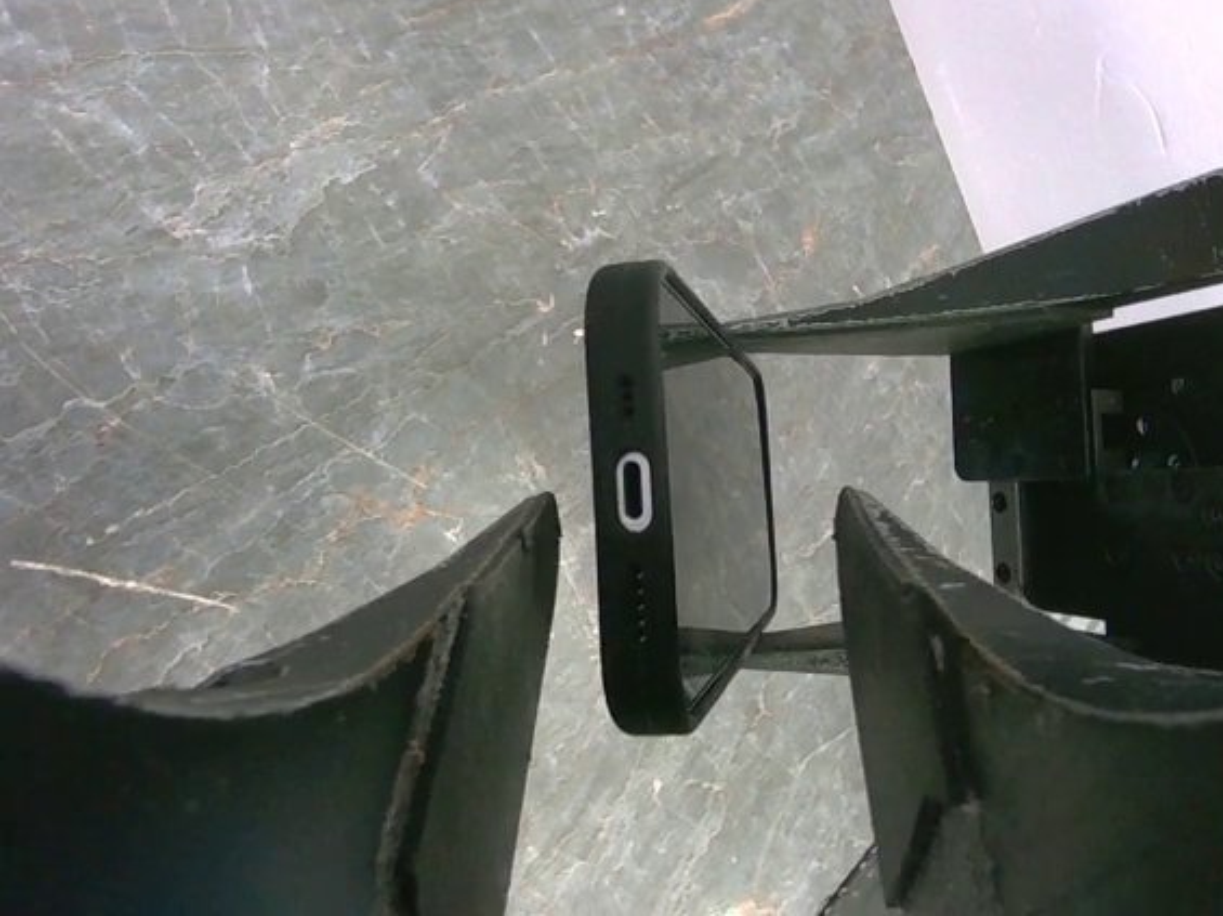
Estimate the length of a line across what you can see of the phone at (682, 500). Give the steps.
Real size ~ 7.2 cm
Opposite edges: (671, 271), (694, 728)
Apparent size = sqrt((694 - 671)**2 + (728 - 271)**2) = 458 px
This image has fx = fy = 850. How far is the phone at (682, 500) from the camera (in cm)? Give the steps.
Distance = focal length * real size / apparent size = 850 * 7.2 / 458 = 13.4 cm
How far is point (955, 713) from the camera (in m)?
0.079
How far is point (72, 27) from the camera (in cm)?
31.9
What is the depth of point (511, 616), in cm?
11.3
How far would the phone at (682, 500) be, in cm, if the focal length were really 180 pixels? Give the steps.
Distance = focal length * real size / apparent size = 180 * 7.2 / 458 = 2.8 cm
